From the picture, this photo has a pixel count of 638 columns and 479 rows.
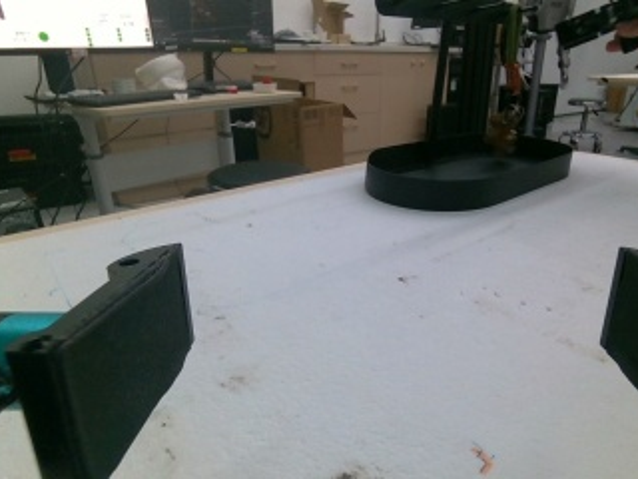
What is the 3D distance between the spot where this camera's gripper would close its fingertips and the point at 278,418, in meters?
0.099

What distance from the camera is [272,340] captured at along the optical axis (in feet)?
0.744

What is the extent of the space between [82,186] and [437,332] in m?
2.660

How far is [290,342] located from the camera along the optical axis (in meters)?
0.225

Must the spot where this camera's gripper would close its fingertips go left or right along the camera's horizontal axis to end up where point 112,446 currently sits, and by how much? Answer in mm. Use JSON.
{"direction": "left", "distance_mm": 49}

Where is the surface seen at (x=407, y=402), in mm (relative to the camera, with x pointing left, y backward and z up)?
(-38, -181, -69)

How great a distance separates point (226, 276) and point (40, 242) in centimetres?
17.5

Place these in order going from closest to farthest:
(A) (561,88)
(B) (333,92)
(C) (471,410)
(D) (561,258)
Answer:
1. (C) (471,410)
2. (D) (561,258)
3. (B) (333,92)
4. (A) (561,88)

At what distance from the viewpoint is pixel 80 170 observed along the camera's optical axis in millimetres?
2461

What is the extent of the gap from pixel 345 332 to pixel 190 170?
1.936 m

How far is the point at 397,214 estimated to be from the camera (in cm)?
39.4

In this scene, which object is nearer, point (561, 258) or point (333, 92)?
point (561, 258)

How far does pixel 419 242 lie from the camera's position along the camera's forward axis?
1.101 ft

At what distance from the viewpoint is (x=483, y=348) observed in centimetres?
21.2

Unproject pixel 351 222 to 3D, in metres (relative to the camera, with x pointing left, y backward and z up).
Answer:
(-0.030, -0.380, 0.015)

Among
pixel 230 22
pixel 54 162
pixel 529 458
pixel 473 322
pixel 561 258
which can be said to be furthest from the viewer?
pixel 54 162

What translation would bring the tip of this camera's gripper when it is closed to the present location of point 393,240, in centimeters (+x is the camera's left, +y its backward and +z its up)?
(-4.1, -22.8, 0.7)

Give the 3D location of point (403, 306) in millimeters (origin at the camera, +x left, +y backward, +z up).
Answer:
(-50, -251, -39)

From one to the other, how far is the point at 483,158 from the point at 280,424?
1.692ft

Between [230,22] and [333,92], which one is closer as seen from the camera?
[230,22]

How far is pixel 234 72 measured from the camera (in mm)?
2447

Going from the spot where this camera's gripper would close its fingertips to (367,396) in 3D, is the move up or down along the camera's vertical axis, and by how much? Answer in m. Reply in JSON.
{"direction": "down", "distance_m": 0.060}

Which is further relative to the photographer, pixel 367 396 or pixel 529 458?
pixel 367 396

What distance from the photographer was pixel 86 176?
2484mm

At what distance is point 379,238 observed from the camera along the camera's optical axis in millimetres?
344

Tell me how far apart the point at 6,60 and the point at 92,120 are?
128.5 cm

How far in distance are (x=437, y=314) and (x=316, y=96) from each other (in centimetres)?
268.3
